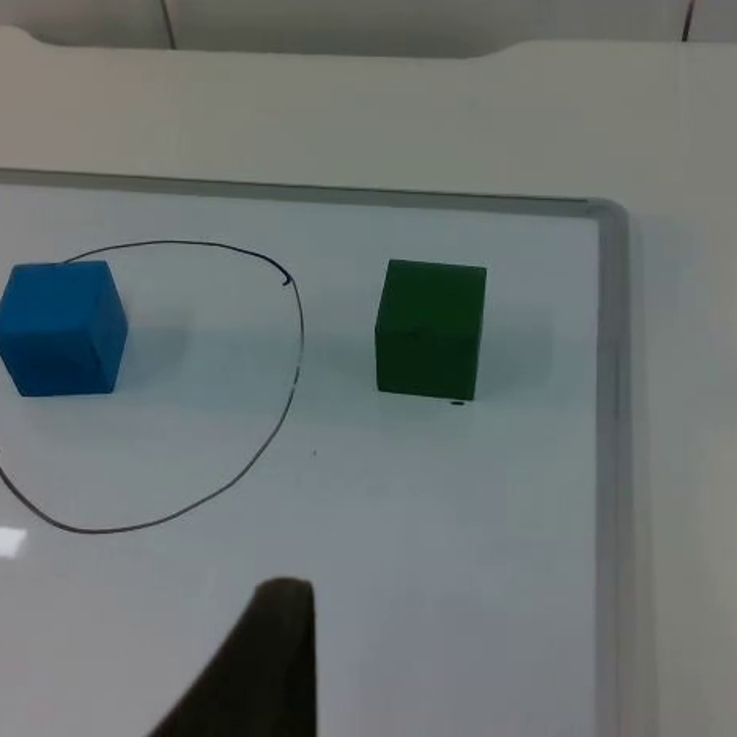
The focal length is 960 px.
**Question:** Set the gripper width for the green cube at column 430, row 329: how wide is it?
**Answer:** roughly 2.0 inches

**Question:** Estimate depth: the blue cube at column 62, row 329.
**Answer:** roughly 18.4 inches

